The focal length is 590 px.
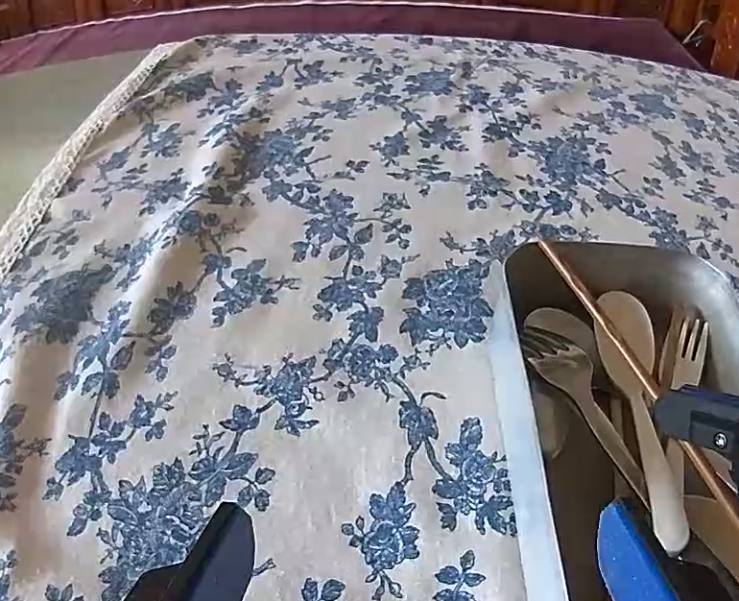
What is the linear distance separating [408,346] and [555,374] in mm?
82

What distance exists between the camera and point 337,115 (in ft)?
1.619

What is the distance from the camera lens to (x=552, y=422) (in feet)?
0.818

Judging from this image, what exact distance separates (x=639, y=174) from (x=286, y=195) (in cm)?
27.7

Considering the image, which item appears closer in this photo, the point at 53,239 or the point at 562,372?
the point at 562,372

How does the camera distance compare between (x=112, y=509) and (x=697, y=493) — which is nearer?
(x=697, y=493)

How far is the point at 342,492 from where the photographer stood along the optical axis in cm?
24.3

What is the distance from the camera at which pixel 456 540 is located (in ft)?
0.733

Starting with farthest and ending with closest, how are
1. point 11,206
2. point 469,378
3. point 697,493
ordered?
point 11,206
point 469,378
point 697,493

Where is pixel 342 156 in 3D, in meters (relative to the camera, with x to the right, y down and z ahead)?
(-0.022, -0.110, 0.442)

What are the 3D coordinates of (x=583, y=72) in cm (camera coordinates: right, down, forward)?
(22.6, -25.4, 58.2)

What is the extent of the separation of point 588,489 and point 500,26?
3.349ft

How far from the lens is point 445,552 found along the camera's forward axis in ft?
0.722

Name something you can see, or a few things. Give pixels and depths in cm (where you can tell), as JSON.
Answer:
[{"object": "flowered cloth", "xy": [286, 281], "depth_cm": 34.0}, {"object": "tray", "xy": [526, 473]}]

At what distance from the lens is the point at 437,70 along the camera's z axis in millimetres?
569

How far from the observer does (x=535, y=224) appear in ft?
1.239

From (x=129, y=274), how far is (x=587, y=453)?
28.0 cm

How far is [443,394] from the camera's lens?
0.918 feet
